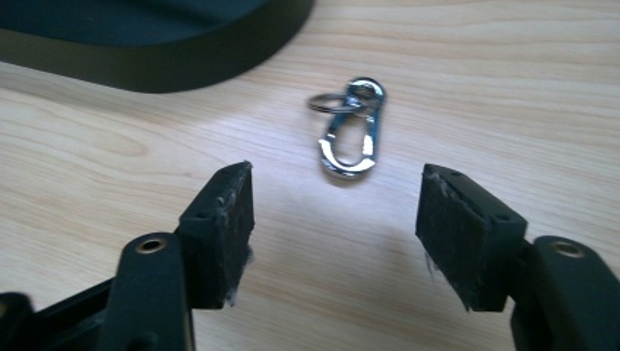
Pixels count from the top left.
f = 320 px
Q: How far is the spot at (411, 220) from where the picture was taken? Tell me briefly.
A: Depth: 12.0 centimeters.
Q: How far off is the spot at (269, 123) from whoever took this picture? Tell me briefly.
A: It's roughly 14.3 centimeters from the lens.
Q: From the viewpoint of this shot, is the spot at (522, 51) under 30 centimeters away?
A: yep
